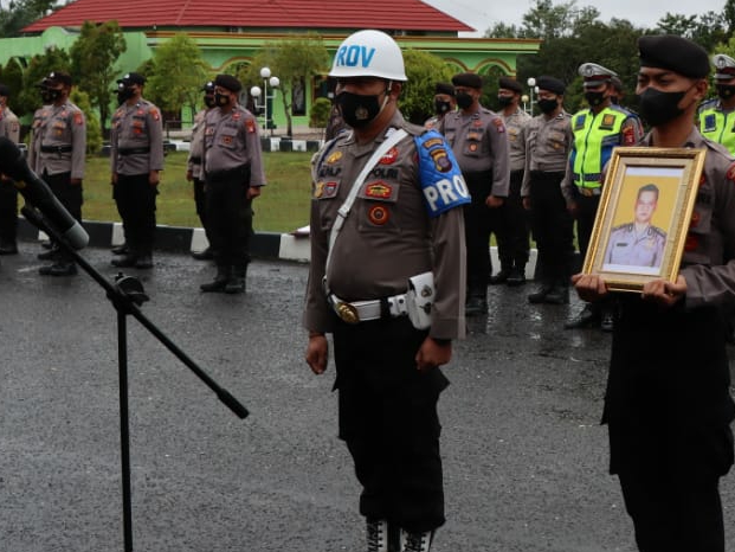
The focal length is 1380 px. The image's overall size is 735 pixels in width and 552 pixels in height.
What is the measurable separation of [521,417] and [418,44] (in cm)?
5091

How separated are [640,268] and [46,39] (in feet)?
149

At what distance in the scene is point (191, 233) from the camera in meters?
16.4

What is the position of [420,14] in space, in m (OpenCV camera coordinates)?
(2.36, -11.80, 62.38)

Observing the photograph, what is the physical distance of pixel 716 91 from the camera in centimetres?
1116

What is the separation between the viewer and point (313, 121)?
167ft

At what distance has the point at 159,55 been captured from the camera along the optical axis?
154ft

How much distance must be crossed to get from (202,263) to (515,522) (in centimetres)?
941

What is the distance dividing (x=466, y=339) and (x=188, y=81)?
120 feet

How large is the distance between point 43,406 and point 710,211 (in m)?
4.99

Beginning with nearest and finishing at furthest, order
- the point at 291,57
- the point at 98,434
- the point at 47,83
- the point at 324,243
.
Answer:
1. the point at 324,243
2. the point at 98,434
3. the point at 47,83
4. the point at 291,57

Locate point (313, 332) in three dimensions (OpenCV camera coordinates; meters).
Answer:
(-0.20, 0.21, 5.33)

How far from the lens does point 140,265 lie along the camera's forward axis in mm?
14528

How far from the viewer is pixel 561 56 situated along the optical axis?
57.0 metres

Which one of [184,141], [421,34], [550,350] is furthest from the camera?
[421,34]

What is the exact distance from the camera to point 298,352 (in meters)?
9.77

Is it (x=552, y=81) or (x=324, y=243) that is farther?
(x=552, y=81)

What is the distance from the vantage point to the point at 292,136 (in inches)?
1925

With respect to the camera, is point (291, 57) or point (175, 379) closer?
point (175, 379)

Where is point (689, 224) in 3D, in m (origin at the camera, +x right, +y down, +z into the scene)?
(1.00, -0.16, 4.25)

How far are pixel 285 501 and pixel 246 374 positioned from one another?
111 inches

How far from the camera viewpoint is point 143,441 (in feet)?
24.6

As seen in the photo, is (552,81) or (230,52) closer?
(552,81)
